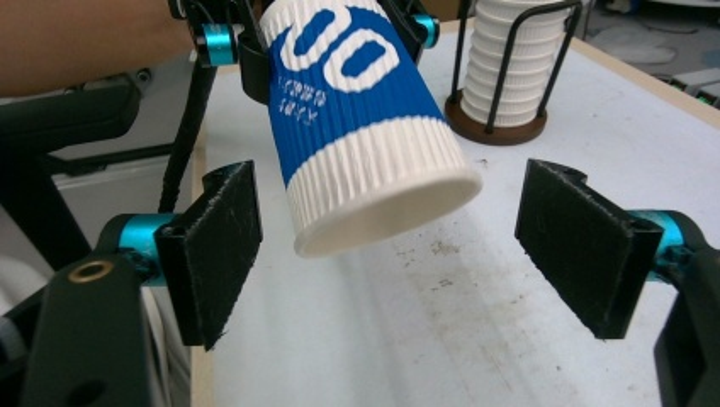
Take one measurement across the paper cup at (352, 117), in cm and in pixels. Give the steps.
Actual size ≈ 5.4 cm
Endpoints: (274, 133), (433, 102)
Apparent size = sqrt((433 - 274)^2 + (133 - 102)^2) = 162 px
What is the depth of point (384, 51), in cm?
12.3
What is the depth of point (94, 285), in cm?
6.1
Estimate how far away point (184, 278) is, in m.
0.073
